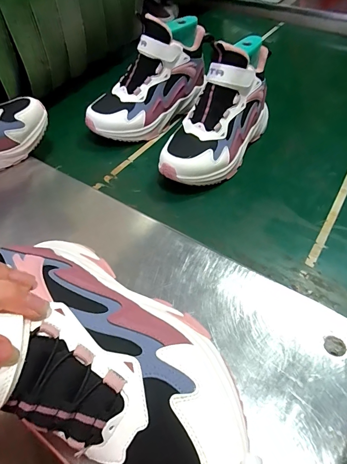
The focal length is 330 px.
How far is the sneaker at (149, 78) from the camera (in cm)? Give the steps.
Edge pixels: (195, 16), (117, 140)
Real span across the line of sight ≈ 24.5 cm
Span in the image = sqrt((195 - 117)^2 + (140 - 16)^2) = 146 px
Distance from the camera = focal length * real span / span in the image = 330 * 24.5 / 146 = 55.4 cm
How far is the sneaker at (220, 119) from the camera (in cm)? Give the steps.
Edge pixels: (260, 36), (188, 185)
Real span across the line of sight ≈ 23.8 cm
Span in the image = sqrt((260 - 188)^2 + (185 - 36)^2) = 165 px
Distance from the camera = focal length * real span / span in the image = 330 * 23.8 / 165 = 47.6 cm
